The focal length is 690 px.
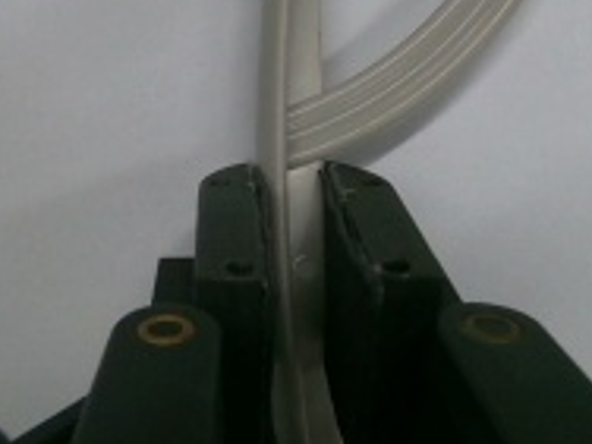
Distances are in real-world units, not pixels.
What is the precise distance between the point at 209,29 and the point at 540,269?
66 millimetres

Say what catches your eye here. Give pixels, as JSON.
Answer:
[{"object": "hanger", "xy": [451, 42]}]

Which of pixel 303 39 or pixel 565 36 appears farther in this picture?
pixel 565 36

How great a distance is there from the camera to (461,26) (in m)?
0.10

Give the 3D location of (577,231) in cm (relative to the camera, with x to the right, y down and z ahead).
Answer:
(4.6, 0.1, 11.8)

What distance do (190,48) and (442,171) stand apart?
44mm

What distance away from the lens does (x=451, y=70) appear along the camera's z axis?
0.10 metres

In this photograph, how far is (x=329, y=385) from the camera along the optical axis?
0.299 feet

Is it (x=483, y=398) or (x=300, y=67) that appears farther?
(x=300, y=67)

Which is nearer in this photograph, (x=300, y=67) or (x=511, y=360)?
(x=511, y=360)

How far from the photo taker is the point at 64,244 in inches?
4.26

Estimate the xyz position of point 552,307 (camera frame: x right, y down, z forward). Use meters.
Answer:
(0.041, 0.013, 0.116)

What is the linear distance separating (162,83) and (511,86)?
0.06 m

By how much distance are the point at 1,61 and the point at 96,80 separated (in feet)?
0.05

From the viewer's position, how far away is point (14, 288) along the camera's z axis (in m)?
0.11

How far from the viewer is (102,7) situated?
0.370 feet

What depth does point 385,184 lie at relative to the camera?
0.296ft

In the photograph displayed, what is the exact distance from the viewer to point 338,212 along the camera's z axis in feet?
0.28
